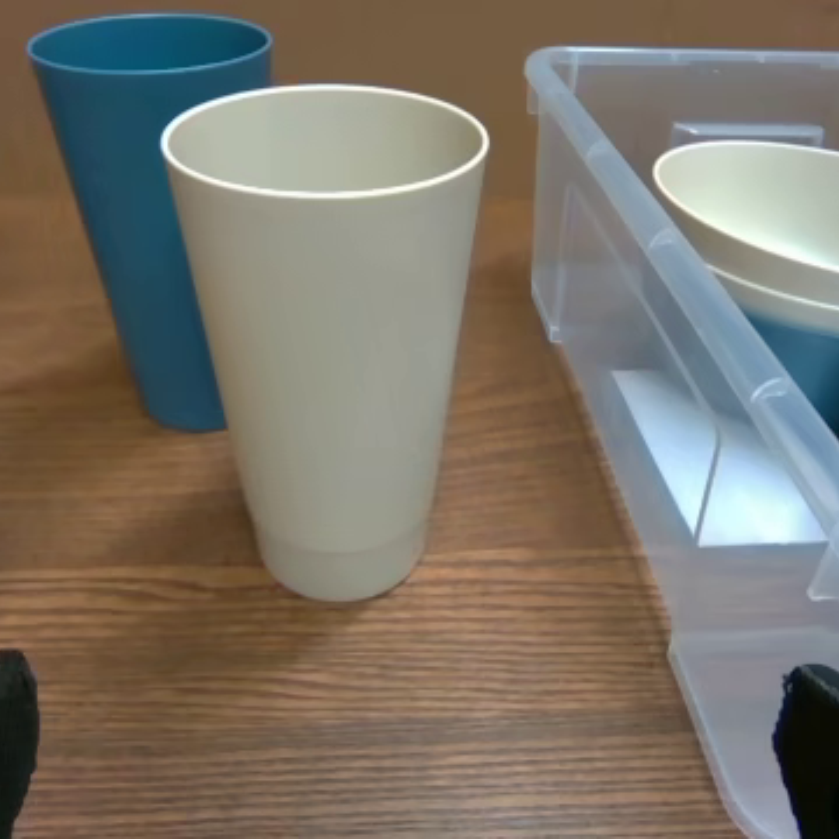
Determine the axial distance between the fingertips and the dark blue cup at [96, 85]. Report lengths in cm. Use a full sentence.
Measured along the approach axis, the fingertips are short of the dark blue cup at [96, 85] by 20.9 centimetres.
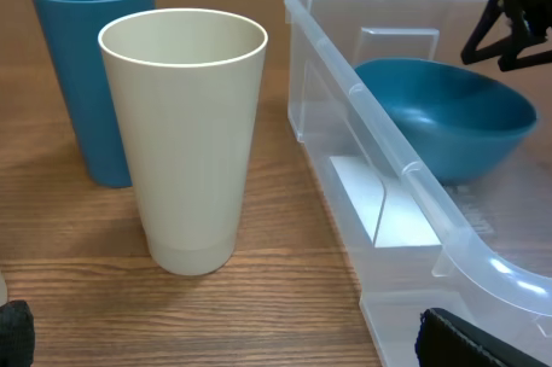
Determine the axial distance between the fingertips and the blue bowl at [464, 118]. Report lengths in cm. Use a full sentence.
Measured along the approach axis, the fingertips are short of the blue bowl at [464, 118] by 32.1 centimetres.
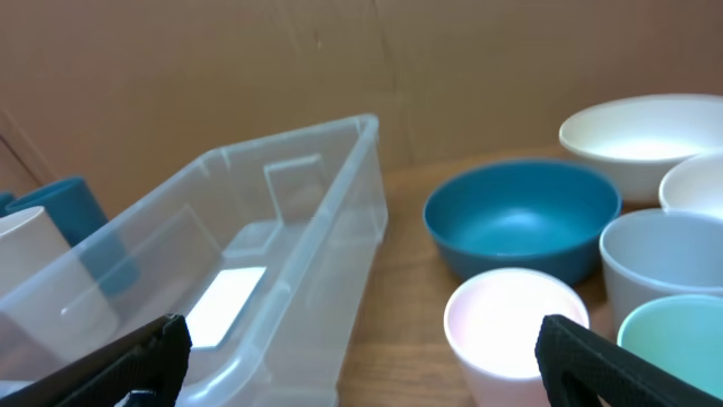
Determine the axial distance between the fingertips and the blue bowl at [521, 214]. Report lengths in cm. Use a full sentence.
Measured along the approach axis, the fingertips are short of the blue bowl at [521, 214] by 29.4 centimetres.
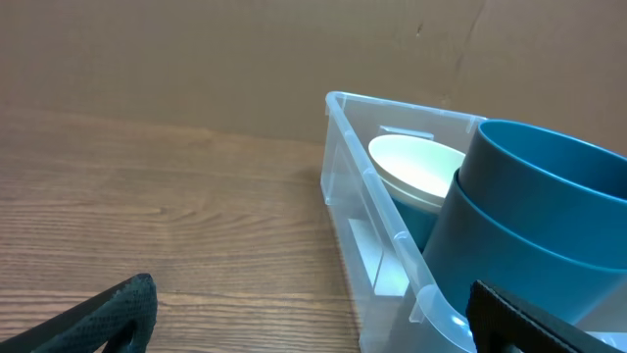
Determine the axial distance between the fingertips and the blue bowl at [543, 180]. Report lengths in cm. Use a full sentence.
Measured along the approach axis, the fingertips are short of the blue bowl at [543, 180] by 4.8 centimetres.
